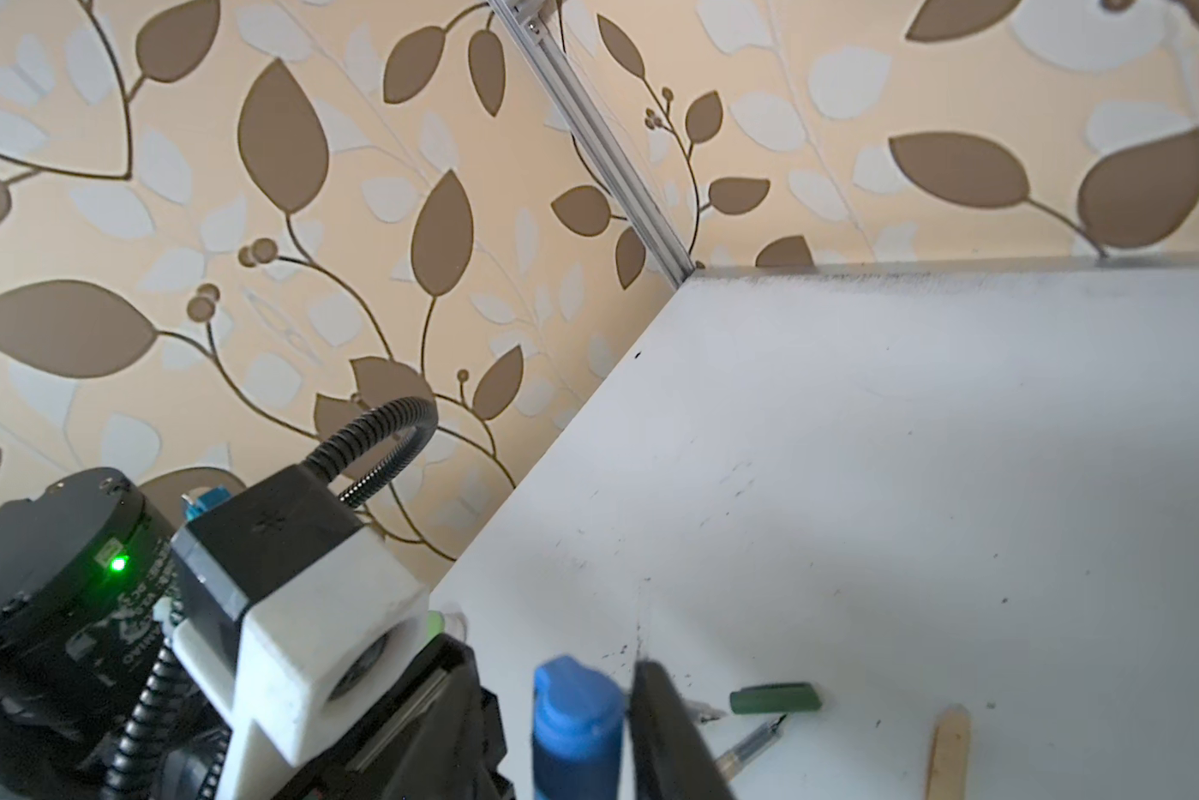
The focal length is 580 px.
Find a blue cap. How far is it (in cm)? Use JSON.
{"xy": [578, 695], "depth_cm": 8.2}
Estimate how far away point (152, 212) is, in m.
0.615
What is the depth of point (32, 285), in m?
0.576
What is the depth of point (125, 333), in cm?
61.5
